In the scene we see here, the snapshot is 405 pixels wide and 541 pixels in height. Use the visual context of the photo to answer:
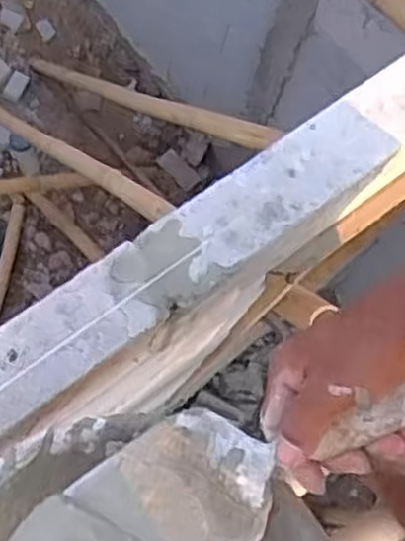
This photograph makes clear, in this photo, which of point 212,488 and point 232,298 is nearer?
point 212,488

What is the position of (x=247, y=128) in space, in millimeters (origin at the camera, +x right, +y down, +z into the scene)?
(113, -358, 1890)

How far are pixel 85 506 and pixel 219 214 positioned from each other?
1.014 feet

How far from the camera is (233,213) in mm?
708

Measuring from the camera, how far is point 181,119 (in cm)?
224.5

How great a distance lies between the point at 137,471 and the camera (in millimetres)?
501

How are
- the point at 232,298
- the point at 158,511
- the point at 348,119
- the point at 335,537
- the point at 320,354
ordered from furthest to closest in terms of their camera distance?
the point at 335,537 > the point at 232,298 > the point at 348,119 > the point at 158,511 > the point at 320,354

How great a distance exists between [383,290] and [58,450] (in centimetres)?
25.4

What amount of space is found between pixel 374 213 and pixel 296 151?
30.7cm

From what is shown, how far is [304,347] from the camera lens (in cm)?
46.3

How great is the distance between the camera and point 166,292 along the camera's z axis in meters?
0.673

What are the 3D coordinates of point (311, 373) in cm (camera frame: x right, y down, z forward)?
(6.3, 5.9, 46.0)

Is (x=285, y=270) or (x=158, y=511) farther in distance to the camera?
(x=285, y=270)

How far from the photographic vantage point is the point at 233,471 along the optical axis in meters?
0.509

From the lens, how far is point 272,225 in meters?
0.709

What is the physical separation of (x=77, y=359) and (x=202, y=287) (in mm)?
127

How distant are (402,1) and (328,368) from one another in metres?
1.257

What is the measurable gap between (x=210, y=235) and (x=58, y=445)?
9.61 inches

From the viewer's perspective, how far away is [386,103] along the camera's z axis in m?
0.763

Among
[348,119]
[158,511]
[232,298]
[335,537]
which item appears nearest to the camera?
[158,511]

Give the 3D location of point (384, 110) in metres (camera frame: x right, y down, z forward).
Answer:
(0.183, -0.161, 0.764)

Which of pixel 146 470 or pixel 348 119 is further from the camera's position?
pixel 348 119

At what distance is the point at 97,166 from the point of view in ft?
6.905
